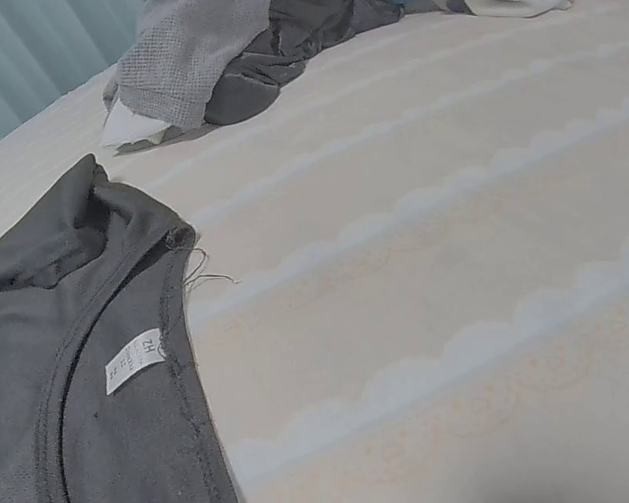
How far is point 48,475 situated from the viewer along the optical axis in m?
0.11

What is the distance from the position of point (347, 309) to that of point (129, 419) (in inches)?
3.60

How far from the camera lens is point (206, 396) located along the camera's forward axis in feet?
0.44

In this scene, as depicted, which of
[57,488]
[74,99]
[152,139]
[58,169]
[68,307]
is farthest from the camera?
[74,99]

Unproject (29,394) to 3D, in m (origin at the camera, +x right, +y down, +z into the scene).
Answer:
(-0.132, 0.061, 0.152)

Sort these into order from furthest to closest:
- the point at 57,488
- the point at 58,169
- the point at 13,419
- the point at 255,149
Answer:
1. the point at 58,169
2. the point at 255,149
3. the point at 13,419
4. the point at 57,488

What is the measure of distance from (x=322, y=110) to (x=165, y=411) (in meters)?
0.24

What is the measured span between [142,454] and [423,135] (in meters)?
0.22

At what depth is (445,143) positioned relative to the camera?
23.2 cm

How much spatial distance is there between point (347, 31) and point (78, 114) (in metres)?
0.48

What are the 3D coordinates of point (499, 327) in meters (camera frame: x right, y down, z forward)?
(0.061, 0.021, 0.136)

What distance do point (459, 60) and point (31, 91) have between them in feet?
4.62

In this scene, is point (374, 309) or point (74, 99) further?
point (74, 99)

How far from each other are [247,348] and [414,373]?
6.0cm

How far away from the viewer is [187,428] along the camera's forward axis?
12.4 cm

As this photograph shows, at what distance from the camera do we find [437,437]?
110 mm

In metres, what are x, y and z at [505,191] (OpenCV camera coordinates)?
(0.085, -0.029, 0.191)

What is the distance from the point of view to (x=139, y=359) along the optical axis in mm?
151

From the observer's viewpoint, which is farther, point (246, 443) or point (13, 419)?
point (13, 419)

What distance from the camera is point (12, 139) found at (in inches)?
34.44

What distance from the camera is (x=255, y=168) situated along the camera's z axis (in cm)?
26.1

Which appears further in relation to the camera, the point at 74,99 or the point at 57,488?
the point at 74,99

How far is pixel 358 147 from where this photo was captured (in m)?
0.25
